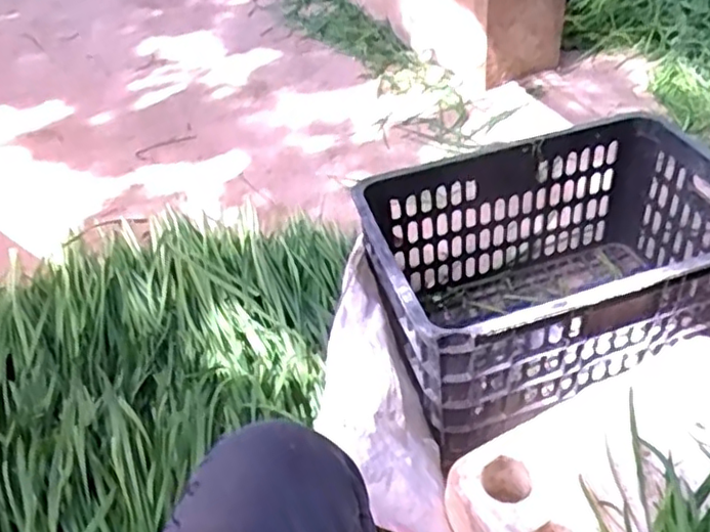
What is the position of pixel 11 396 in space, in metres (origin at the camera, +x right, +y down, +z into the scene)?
(-0.414, 0.158, 0.819)

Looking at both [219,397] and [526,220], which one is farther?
[526,220]

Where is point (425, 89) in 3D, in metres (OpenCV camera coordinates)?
(0.178, -0.444, 1.669)

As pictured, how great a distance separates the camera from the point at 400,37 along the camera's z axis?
6.106 ft

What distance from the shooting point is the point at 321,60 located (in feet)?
5.957

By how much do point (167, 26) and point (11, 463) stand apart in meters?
1.655

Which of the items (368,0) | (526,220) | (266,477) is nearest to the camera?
(266,477)

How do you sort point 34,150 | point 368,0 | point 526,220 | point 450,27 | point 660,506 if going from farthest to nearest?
point 368,0, point 450,27, point 34,150, point 526,220, point 660,506

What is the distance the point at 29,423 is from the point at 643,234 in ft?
3.048

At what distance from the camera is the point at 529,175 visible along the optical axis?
100.1 cm

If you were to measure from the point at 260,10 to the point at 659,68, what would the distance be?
1.250 metres

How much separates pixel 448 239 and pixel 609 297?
0.358m

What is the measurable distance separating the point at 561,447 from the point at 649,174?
1.781 feet

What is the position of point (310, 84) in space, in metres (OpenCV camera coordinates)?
(-0.114, -0.473, 1.737)

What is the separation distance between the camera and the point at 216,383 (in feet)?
2.747

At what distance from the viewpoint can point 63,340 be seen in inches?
35.49

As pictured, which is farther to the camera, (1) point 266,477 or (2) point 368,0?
(2) point 368,0

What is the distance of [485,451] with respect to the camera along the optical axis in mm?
679

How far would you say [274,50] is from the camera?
75.58 inches

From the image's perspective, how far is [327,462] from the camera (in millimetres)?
474

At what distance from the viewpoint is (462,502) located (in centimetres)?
65.4

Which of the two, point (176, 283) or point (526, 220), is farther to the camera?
point (526, 220)

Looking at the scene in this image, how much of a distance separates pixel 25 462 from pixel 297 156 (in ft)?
3.007
